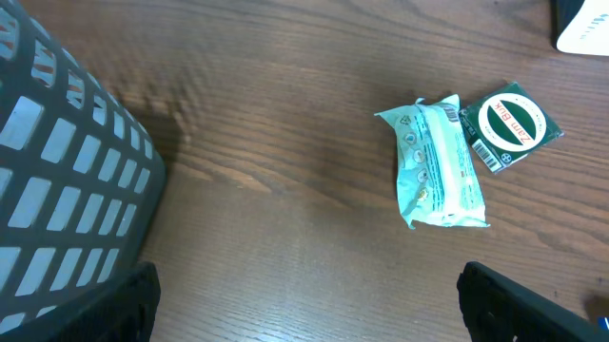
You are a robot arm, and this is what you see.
* **the spot at pixel (x=361, y=76) camera range:** 0.327 meters
* **depth reading for the spot at pixel (x=417, y=205):** 0.251 meters
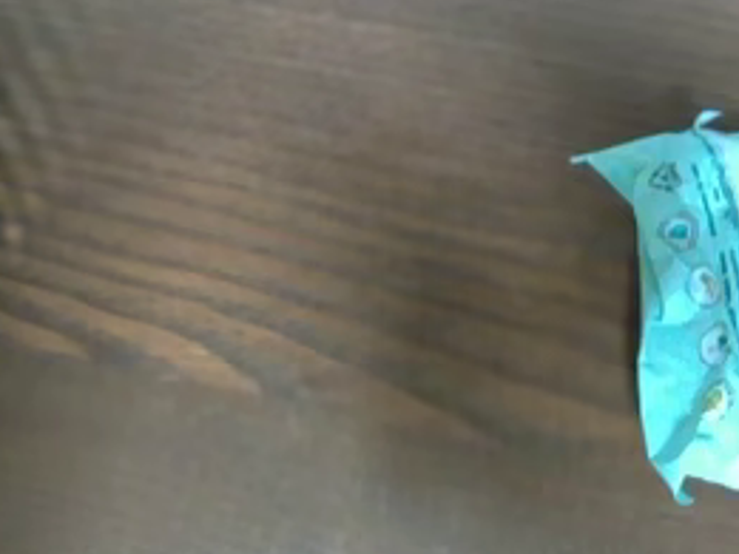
* **the spot at pixel (x=72, y=63) camera range:** 0.348 meters
* **depth reading for the spot at pixel (x=490, y=26):** 0.336 meters
